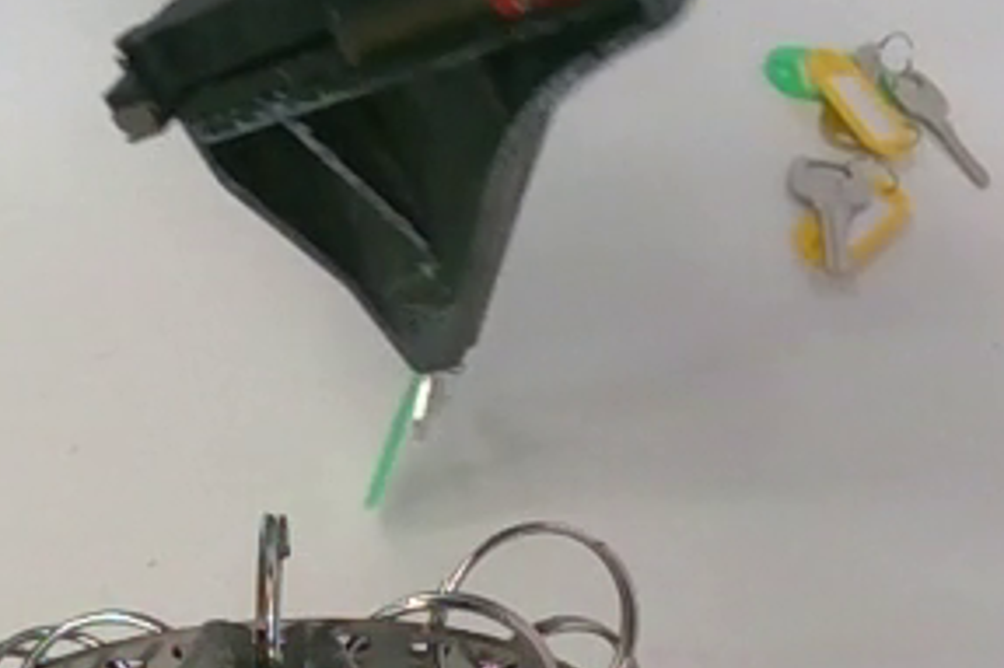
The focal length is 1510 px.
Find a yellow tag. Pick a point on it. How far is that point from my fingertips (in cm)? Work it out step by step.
Where the fingertips would meet: at (266, 657), depth ≈ 14.9 cm
Yellow tag: at (844, 82), depth ≈ 50.9 cm
Forward = object depth − fingertip depth = 50.9 − 14.9 = 36.0 cm
Right of the fingertips ≈ 19.1 cm
Down from the fingertips ≈ -15.3 cm
Distance = √(forward² + right² + down²) = √(36.0² + 19.1² + (-15.3)²) = 43.5 cm
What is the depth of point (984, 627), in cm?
40.3
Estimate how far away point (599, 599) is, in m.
0.385
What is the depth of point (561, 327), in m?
0.433
